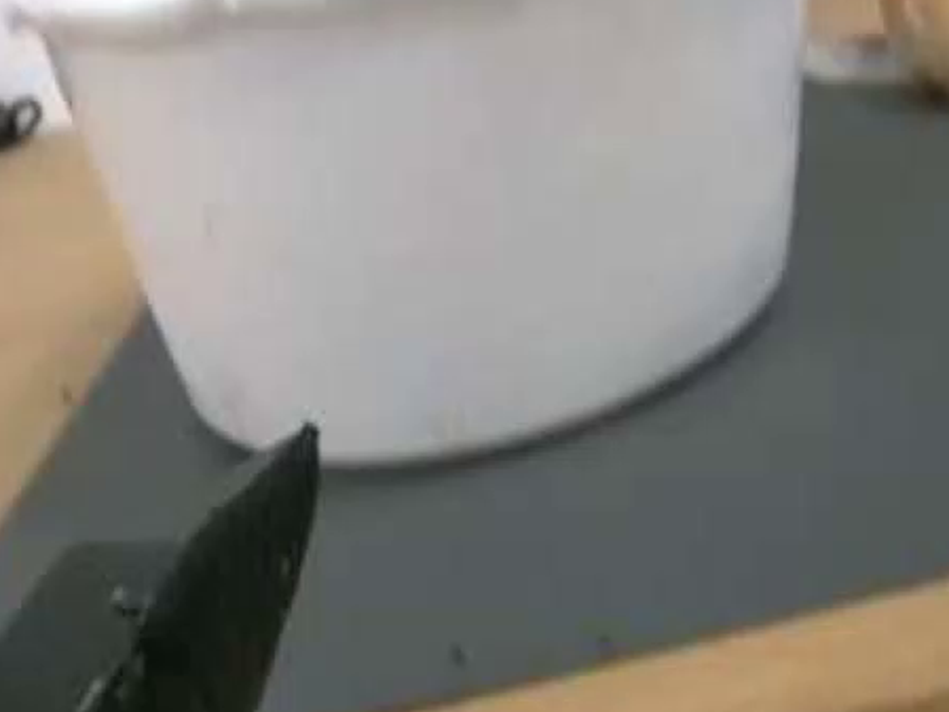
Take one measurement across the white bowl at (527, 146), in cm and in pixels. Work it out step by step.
Real size ≈ 17.0 cm
Endpoints: (131, 245), (800, 78)
Size in the image = √((800 − 131)² + (245 − 78)²) = 690 px
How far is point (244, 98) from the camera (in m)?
0.21
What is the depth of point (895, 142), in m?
0.40
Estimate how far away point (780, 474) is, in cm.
22.9
